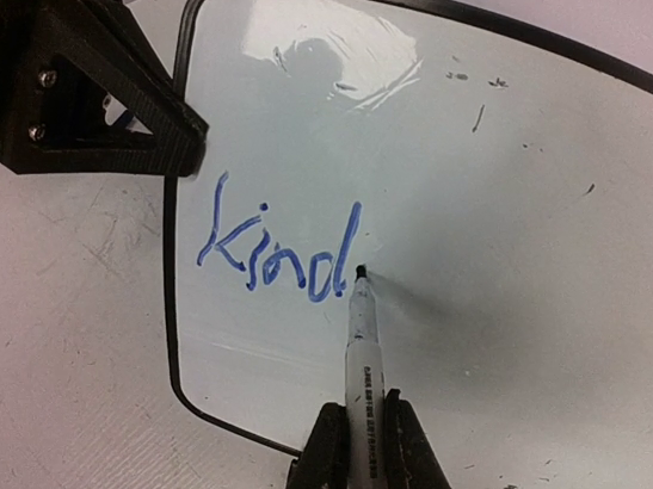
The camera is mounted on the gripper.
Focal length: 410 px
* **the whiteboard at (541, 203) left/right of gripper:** right
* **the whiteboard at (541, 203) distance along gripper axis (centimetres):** 4.5
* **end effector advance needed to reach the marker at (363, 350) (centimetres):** 1.4
